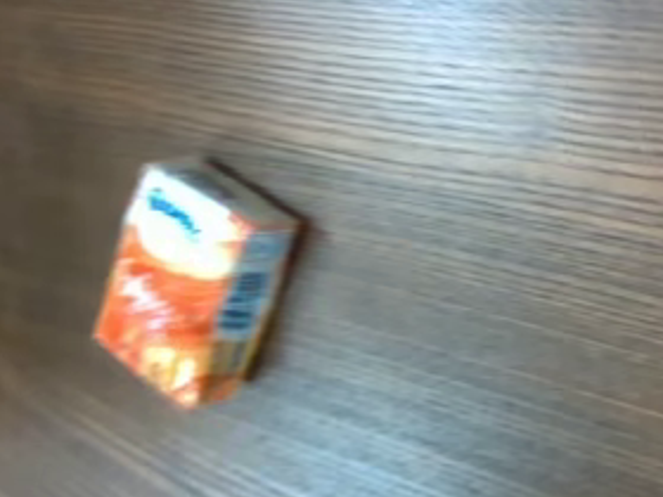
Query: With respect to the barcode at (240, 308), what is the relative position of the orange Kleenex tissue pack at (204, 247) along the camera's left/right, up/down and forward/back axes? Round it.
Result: left 1 centimeter, then up 2 centimeters, then back 1 centimeter
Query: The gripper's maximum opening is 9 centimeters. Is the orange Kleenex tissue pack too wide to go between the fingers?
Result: no
